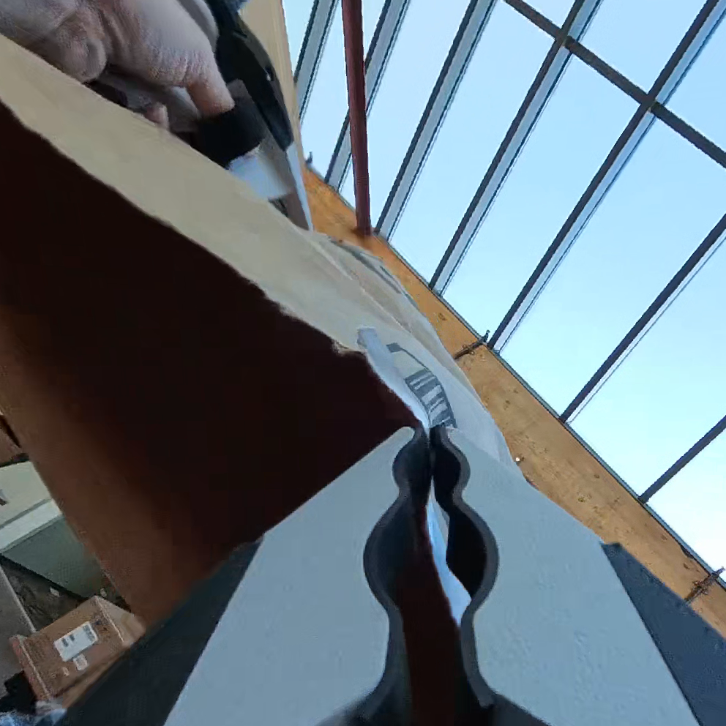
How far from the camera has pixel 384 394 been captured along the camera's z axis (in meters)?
0.155

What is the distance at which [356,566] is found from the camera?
87 mm

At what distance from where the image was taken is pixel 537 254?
14.900 feet

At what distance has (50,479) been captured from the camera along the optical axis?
176 mm

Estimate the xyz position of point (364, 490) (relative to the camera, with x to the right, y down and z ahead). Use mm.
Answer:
(1, 24, 106)

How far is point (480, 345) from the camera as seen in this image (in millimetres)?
4716

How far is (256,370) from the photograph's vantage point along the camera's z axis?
17.4 cm

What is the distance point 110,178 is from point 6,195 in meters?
0.036

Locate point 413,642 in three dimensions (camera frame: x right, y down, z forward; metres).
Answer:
(0.014, 0.074, 0.143)

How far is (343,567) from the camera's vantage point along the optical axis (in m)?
0.087

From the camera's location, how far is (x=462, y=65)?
4.856 metres

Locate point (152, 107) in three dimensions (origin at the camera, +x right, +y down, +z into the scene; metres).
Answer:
(-0.101, -0.121, 0.348)

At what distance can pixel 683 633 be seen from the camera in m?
0.068
